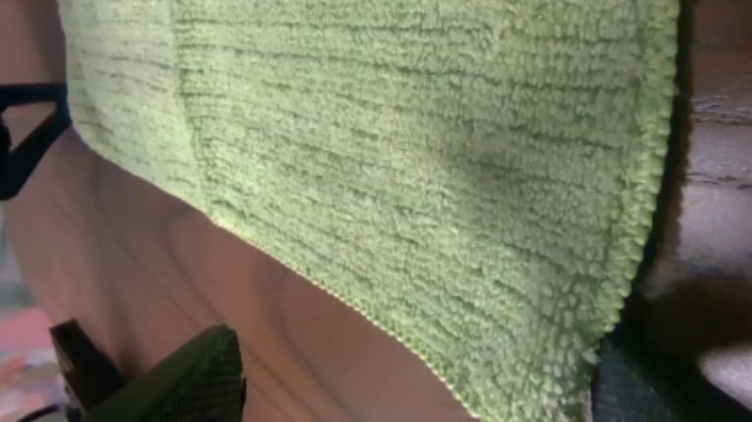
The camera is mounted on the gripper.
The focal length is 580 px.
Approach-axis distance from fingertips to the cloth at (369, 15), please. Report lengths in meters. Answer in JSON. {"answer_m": 0.043}
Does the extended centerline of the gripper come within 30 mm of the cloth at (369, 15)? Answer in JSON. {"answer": false}
